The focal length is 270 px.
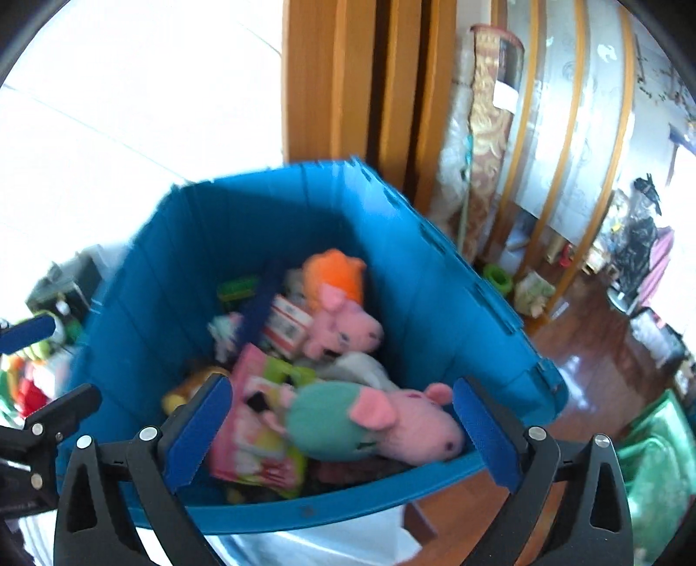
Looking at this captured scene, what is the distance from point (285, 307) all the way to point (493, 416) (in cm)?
42.7

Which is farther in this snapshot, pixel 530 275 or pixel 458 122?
pixel 530 275

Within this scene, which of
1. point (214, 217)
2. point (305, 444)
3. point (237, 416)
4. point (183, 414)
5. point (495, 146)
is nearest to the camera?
point (183, 414)

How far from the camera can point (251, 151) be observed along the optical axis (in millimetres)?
607

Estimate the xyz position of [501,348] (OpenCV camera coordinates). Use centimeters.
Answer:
(13.5, 4.3, 19.8)

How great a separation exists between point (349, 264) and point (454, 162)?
588 mm

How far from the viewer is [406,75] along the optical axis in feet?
1.61

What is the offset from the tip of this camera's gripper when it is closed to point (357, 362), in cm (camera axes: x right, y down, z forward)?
(1.7, 4.7, 21.0)

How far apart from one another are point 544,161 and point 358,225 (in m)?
0.92

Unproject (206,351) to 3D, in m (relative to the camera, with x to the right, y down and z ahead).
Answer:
(-0.247, 0.097, 0.435)

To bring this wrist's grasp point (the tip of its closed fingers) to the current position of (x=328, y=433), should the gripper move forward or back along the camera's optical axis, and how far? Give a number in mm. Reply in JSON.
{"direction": "forward", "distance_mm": 85}

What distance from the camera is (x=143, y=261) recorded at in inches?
11.45

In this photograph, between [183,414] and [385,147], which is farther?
[385,147]

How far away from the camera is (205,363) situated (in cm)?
40.1

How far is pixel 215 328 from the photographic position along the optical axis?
427 mm

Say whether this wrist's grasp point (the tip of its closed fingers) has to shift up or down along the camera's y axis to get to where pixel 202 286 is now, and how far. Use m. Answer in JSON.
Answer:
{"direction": "up", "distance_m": 0.059}

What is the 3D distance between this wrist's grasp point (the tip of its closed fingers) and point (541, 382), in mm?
158

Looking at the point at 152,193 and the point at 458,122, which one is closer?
the point at 152,193

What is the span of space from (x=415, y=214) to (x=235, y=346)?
32.9cm

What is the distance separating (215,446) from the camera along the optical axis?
0.24m

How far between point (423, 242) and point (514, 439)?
265 millimetres

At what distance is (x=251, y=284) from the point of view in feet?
1.91

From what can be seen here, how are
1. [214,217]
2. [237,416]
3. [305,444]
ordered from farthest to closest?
[214,217] > [237,416] > [305,444]

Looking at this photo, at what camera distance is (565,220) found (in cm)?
76.1

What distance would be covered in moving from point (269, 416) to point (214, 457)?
0.264 feet

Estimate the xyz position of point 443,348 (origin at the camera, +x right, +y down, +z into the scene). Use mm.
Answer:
(111, 56, 280)

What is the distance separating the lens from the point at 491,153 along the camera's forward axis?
2.394 feet
